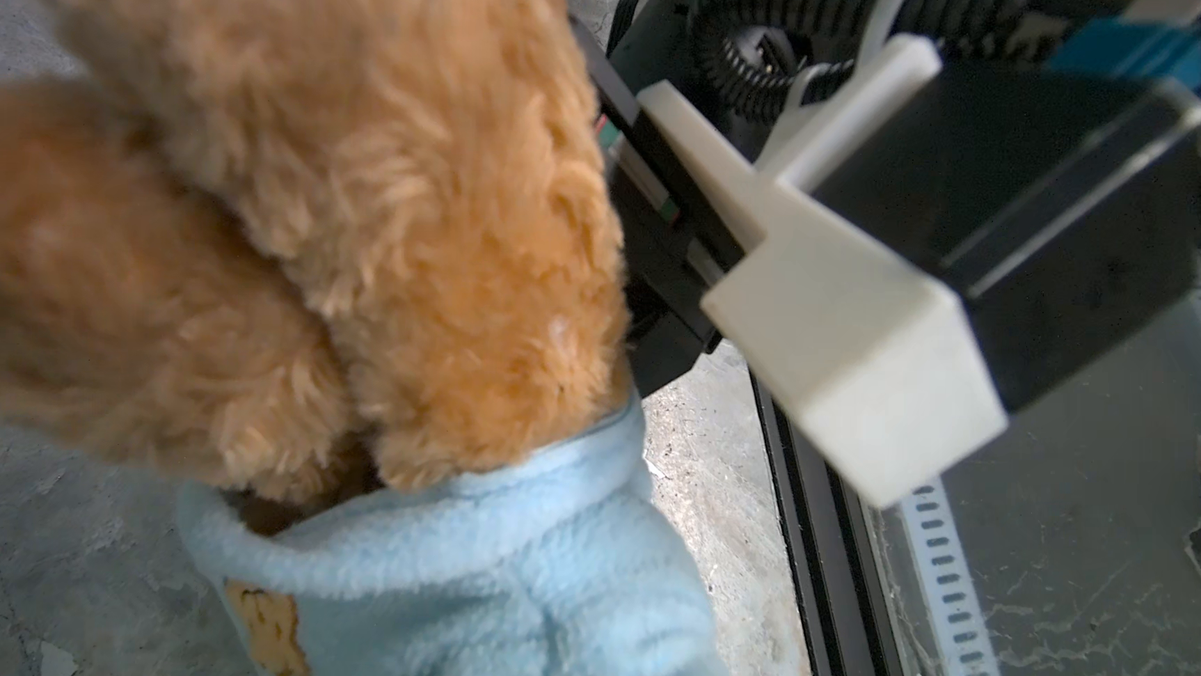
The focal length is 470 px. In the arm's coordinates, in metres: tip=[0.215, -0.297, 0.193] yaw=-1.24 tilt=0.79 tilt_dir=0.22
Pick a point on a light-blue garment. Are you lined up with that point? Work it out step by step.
Light-blue garment: pixel (500, 599)
Where the gripper would land, going straight down: (581, 649)
Error right in the image: about -0.015 m
Error up in the image: about 0.011 m
Image right, in the arm's axes = (cos(yaw), sin(yaw)) = (cos(-1.24), sin(-1.24)) = (0.325, -0.946)
Image up, in the arm's axes = (-sin(yaw), cos(yaw)) = (0.946, 0.325)
Move = error right * image right + error up * image up = -0.015 * (0.325, -0.946) + 0.011 * (0.946, 0.325) = (0.006, 0.018) m
Goal = tip + move = (0.215, -0.297) + (0.006, 0.018) = (0.221, -0.279) m
Distance to move = sqrt(0.006^2 + 0.018^2) = 0.019 m
Lined up (within 0.02 m)? 0.019 < 0.02, so yes
